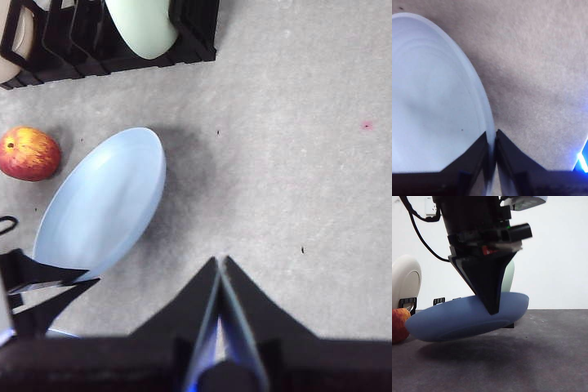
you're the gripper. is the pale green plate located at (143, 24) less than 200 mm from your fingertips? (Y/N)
N
